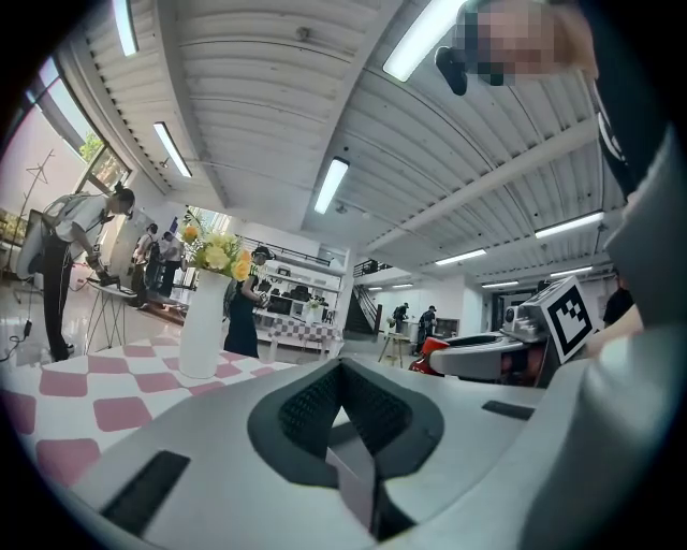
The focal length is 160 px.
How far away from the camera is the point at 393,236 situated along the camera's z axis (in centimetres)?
351.5

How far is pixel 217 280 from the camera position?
305 mm

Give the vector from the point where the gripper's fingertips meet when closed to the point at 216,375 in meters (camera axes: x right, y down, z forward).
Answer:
(-0.311, 0.187, 0.176)

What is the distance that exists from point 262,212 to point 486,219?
4.817 metres

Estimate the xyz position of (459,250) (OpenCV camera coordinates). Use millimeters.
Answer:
(2942, -582, 3634)

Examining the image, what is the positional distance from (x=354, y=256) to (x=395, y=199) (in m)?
1.993

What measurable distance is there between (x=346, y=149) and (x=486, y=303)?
688.8 cm

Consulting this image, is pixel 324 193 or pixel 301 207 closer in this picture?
pixel 324 193

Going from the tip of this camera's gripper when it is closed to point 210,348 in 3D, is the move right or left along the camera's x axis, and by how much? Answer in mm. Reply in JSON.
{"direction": "left", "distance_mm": 308}

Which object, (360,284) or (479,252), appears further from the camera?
(360,284)

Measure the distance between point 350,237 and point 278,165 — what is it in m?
2.538

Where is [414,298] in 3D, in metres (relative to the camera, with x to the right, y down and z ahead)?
(2.395, 0.843, 5.277)

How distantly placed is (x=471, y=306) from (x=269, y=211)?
22.238ft

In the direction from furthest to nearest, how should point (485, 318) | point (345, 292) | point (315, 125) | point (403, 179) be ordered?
point (485, 318)
point (345, 292)
point (403, 179)
point (315, 125)

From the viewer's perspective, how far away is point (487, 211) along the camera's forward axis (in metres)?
2.128

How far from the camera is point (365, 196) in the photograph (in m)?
2.628

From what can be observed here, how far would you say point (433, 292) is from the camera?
5.439m

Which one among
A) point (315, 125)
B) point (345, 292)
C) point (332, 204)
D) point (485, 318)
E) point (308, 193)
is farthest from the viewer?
point (485, 318)

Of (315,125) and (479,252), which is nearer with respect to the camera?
(315,125)

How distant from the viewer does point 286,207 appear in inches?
130.72

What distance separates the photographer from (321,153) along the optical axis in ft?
5.526

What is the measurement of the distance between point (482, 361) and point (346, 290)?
3.914m

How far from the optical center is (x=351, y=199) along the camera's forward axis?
277.9 centimetres

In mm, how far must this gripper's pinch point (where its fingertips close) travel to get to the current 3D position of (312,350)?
3380

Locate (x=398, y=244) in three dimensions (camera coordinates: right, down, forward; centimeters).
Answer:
(139.3, -75.6, 405.1)

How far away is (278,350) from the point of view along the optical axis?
2788 millimetres

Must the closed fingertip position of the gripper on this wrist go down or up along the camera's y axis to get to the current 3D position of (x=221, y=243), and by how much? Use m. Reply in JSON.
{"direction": "up", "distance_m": 0.122}
